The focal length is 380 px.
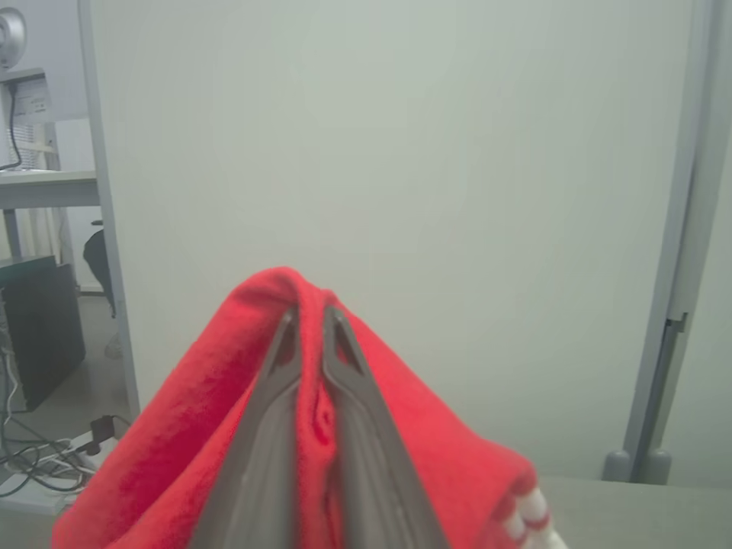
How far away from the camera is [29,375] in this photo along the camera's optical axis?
3.590ft

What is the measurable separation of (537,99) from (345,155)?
304 mm

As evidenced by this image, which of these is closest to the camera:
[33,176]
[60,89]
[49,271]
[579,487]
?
[579,487]

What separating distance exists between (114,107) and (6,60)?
45.5 cm

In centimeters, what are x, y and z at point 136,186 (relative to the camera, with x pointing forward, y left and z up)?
(62.4, 41.0, 15.8)

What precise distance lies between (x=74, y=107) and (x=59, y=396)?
3.414 feet

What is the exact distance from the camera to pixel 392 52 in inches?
22.70

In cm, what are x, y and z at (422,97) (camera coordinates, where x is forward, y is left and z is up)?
(59.7, -8.9, 27.7)

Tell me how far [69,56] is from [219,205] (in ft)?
1.773

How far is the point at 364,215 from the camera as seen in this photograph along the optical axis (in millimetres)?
643

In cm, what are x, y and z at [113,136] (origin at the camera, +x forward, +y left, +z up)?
(60.2, 44.1, 24.2)

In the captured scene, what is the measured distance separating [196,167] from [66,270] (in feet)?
4.078

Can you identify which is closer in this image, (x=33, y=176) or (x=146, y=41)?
(x=146, y=41)

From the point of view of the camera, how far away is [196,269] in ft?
2.185

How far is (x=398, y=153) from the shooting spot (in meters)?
0.619

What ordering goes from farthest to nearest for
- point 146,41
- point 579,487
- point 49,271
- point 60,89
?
point 49,271 → point 60,89 → point 146,41 → point 579,487

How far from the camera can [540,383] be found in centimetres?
69.7

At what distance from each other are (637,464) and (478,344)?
0.377 metres

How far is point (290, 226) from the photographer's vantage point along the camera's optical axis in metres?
0.647

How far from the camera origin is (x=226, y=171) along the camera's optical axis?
0.623 meters

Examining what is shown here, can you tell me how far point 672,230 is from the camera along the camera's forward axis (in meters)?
0.639

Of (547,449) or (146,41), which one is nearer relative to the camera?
(146,41)
